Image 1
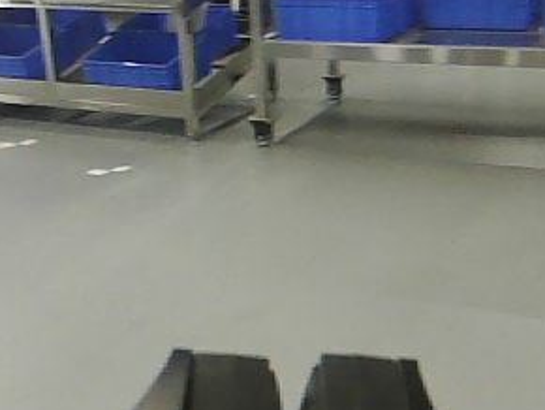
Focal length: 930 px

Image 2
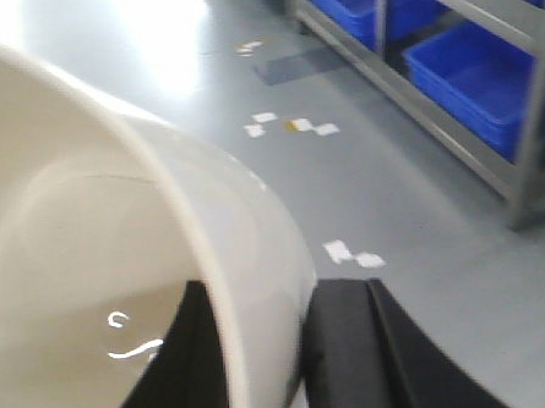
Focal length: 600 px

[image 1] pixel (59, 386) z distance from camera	1.8m
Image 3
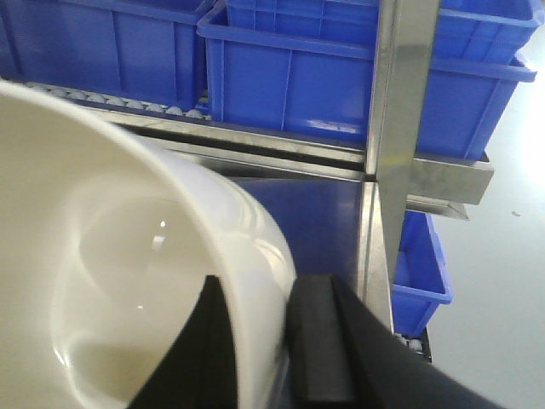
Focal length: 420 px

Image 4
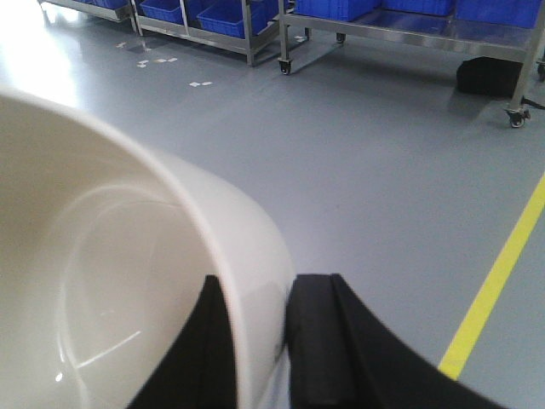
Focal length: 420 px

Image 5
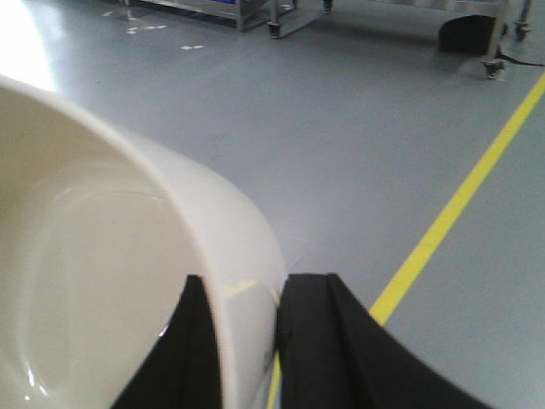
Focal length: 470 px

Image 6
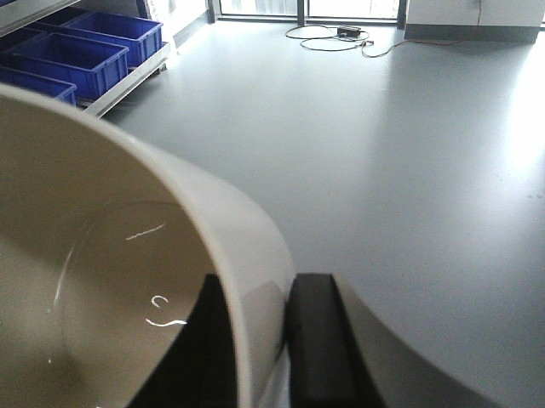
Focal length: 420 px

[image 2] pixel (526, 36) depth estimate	1.2m
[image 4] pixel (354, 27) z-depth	2.3m
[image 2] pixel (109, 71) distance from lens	2.2m
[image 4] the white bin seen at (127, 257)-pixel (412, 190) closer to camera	the white bin seen at (127, 257)
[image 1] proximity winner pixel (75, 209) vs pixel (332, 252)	pixel (332, 252)
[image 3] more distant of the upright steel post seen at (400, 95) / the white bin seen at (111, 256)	the upright steel post
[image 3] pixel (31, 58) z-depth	0.7m
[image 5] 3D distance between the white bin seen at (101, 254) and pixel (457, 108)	2.3m
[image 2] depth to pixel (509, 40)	1.3m
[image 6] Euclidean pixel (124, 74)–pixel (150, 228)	2.4m
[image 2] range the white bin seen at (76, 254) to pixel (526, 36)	1.2m
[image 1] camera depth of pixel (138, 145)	3.3m
